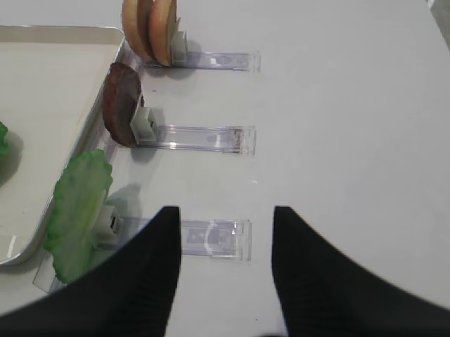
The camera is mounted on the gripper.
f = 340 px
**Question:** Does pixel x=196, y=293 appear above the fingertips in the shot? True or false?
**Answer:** False.

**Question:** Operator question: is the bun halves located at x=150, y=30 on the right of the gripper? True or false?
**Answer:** False.

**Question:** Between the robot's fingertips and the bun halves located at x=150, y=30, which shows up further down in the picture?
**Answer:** The robot's fingertips.

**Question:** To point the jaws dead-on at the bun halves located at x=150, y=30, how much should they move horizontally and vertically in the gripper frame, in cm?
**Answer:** left by 9.4; up by 5.7

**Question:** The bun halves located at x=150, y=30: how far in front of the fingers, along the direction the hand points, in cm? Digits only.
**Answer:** 35.6

